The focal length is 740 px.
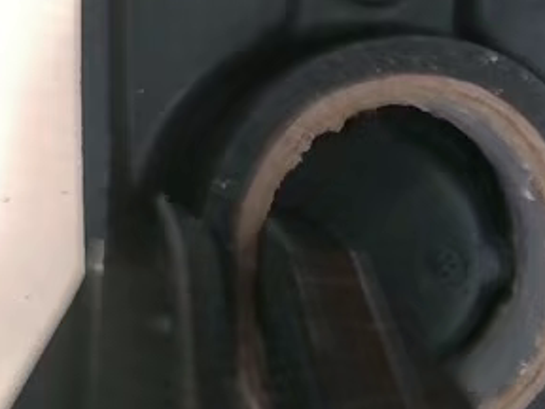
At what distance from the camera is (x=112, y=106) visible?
9.2 centimetres

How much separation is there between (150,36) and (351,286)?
0.042 metres

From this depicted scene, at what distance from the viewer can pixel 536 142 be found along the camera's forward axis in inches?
3.46

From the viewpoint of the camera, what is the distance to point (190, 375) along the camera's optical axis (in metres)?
0.065

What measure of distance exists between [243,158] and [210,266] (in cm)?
1.5

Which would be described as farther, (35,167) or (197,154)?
(35,167)

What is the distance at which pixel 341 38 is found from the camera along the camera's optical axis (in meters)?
0.099

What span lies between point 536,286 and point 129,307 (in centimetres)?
4.7

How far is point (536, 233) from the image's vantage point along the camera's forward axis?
0.089 meters

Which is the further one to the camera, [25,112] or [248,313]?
[25,112]

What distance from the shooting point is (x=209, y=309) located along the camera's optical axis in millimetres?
72

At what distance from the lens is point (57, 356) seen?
6.8cm

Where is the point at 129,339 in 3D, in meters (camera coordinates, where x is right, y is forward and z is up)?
(-0.013, 0.068, -0.012)

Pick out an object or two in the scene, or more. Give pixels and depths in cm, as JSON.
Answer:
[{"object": "black tape roll", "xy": [544, 258], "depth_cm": 9.0}]

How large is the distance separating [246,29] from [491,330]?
0.156ft

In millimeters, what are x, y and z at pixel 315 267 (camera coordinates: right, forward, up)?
(4, 78, -6)

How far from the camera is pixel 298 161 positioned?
9.0 cm

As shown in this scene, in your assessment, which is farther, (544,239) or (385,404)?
(544,239)
